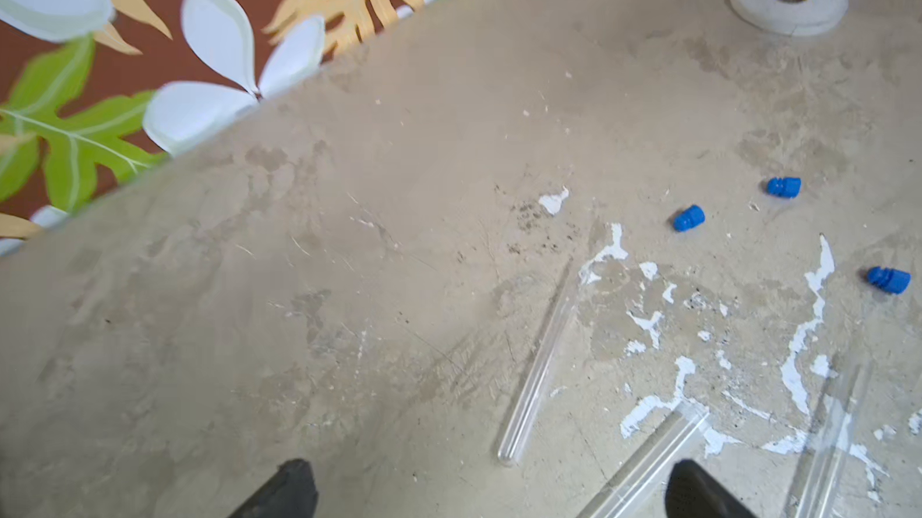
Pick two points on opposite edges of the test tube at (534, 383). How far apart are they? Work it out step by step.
Real span ≈ 14.1 cm
Edges: (505, 464), (575, 273)
Span in the image = √((575 - 505)² + (464 - 273)²) = 203 px
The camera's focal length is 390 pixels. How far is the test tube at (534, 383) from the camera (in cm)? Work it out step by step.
Depth = focal length × real span / span in the image = 390 × 14.1 / 203 = 27.1 cm
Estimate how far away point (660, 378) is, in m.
0.274
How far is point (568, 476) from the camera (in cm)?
25.0
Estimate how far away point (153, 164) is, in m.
0.437
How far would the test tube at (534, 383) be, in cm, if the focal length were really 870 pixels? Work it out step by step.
Depth = focal length × real span / span in the image = 870 × 14.1 / 203 = 60.4 cm
